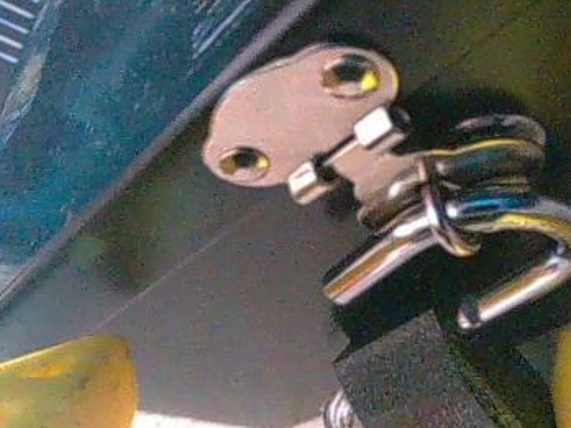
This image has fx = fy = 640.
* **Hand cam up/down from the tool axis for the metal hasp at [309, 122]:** Up.
